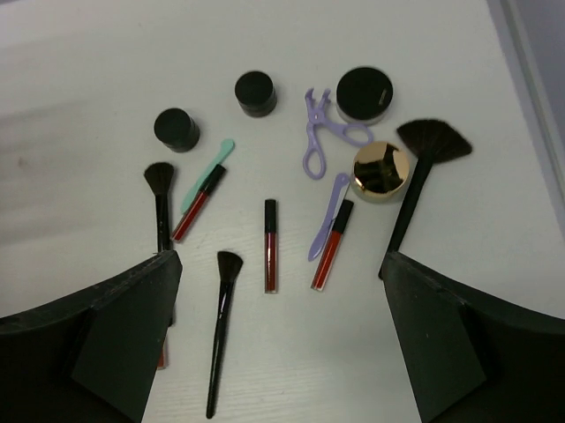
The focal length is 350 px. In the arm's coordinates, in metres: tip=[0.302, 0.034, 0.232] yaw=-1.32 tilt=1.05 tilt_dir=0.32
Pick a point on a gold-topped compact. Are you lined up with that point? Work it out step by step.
Gold-topped compact: pixel (380, 170)
Spot straight below the gripper: (310, 269)
Error right in the picture: about 0.074 m
Error up in the picture: about 0.097 m
Picture right, in the arm's axes = (cos(yaw), sin(yaw)) = (cos(-1.32), sin(-1.32)) = (0.248, -0.969)
Picture up, in the arm's axes = (-sin(yaw), cos(yaw)) = (0.969, 0.248)
Move = error right * picture right + error up * picture up = 0.074 * (0.248, -0.969) + 0.097 * (0.969, 0.248) = (0.112, -0.048) m
Target = tip + move = (0.302, 0.034) + (0.112, -0.048) = (0.414, -0.014) m
Distance to move = sqrt(0.112^2 + (-0.048)^2) = 0.122 m
Lined up (within 0.02 m)? 0.122 >= 0.02, so no
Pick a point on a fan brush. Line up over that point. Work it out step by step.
Fan brush: pixel (419, 181)
Spot straight below the gripper: (310, 269)
Error right in the picture: about 0.120 m
Error up in the picture: about 0.092 m
Picture right, in the arm's axes = (cos(yaw), sin(yaw)) = (cos(-1.32), sin(-1.32)) = (0.248, -0.969)
Picture up, in the arm's axes = (-sin(yaw), cos(yaw)) = (0.969, 0.248)
Move = error right * picture right + error up * picture up = 0.120 * (0.248, -0.969) + 0.092 * (0.969, 0.248) = (0.119, -0.093) m
Target = tip + move = (0.302, 0.034) + (0.119, -0.093) = (0.421, -0.059) m
Distance to move = sqrt(0.119^2 + (-0.093)^2) = 0.151 m
Already lined up (within 0.02 m)? 0.151 >= 0.02, so no
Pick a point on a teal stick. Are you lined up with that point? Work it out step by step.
Teal stick: pixel (226, 147)
Spot straight below the gripper: (310, 269)
Error right in the picture: about -0.096 m
Error up in the picture: about 0.144 m
Picture right, in the arm's axes = (cos(yaw), sin(yaw)) = (cos(-1.32), sin(-1.32)) = (0.248, -0.969)
Picture up, in the arm's axes = (-sin(yaw), cos(yaw)) = (0.969, 0.248)
Move = error right * picture right + error up * picture up = -0.096 * (0.248, -0.969) + 0.144 * (0.969, 0.248) = (0.116, 0.129) m
Target = tip + move = (0.302, 0.034) + (0.116, 0.129) = (0.418, 0.163) m
Distance to move = sqrt(0.116^2 + 0.129^2) = 0.173 m
Lined up (within 0.02 m)? 0.173 >= 0.02, so no
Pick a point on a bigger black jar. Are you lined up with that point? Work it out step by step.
Bigger black jar: pixel (365, 93)
Spot straight below the gripper: (310, 269)
Error right in the picture: about 0.065 m
Error up in the picture: about 0.191 m
Picture right, in the arm's axes = (cos(yaw), sin(yaw)) = (cos(-1.32), sin(-1.32)) = (0.248, -0.969)
Picture up, in the arm's axes = (-sin(yaw), cos(yaw)) = (0.969, 0.248)
Move = error right * picture right + error up * picture up = 0.065 * (0.248, -0.969) + 0.191 * (0.969, 0.248) = (0.201, -0.016) m
Target = tip + move = (0.302, 0.034) + (0.201, -0.016) = (0.503, 0.018) m
Distance to move = sqrt(0.201^2 + (-0.016)^2) = 0.202 m
Lined up (within 0.02 m)? 0.202 >= 0.02, so no
